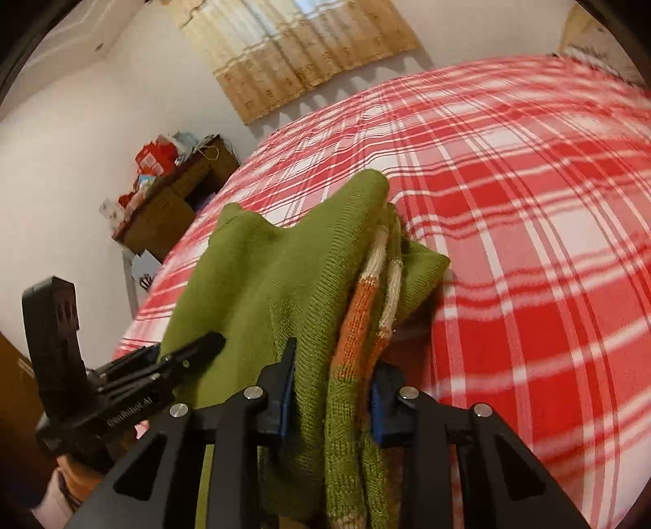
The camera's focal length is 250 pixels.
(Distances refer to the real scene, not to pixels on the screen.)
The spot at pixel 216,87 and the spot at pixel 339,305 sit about 241.6cm from each other.
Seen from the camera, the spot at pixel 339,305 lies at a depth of 9.5cm.
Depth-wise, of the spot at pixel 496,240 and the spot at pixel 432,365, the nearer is the spot at pixel 432,365.
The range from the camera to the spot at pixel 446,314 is 12.6cm.
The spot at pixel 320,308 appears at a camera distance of 9.5cm.
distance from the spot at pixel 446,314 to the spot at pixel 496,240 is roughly 7.0cm
